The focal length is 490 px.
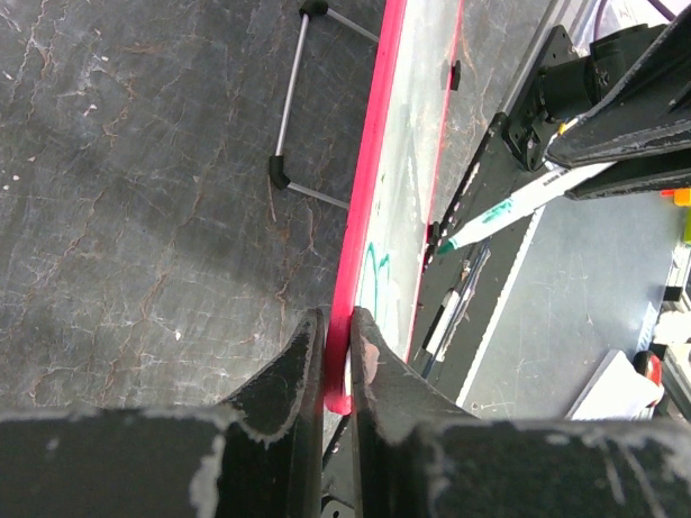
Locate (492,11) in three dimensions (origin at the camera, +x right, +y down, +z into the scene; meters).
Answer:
(0.164, -0.275, 0.539)

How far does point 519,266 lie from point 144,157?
42.5 centimetres

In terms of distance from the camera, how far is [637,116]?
0.560ft

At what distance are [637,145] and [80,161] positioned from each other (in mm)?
286

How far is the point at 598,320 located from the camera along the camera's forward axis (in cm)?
68.3

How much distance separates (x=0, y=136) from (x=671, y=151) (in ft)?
1.039

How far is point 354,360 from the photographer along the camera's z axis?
0.335ft

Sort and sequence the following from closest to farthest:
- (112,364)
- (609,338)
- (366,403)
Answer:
(366,403) < (112,364) < (609,338)

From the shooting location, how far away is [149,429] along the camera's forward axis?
34 mm

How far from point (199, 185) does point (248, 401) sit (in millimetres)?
275

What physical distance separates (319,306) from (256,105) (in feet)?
0.532

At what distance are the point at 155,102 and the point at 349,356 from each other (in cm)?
27.2

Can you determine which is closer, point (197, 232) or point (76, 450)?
point (76, 450)

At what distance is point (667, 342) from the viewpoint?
0.783 meters

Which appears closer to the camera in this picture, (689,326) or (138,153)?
(138,153)

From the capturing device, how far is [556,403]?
61.5 centimetres

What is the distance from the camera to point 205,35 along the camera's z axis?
33.5cm

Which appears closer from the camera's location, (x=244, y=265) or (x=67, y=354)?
(x=67, y=354)

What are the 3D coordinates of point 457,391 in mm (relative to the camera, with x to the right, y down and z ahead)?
(114, 135, 494)

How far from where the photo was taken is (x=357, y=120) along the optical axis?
1.371 ft

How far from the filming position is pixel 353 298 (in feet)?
0.444

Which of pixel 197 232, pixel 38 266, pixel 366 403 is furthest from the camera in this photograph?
pixel 197 232

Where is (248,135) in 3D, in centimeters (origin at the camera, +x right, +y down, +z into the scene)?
(-7.1, -9.0, 35.5)
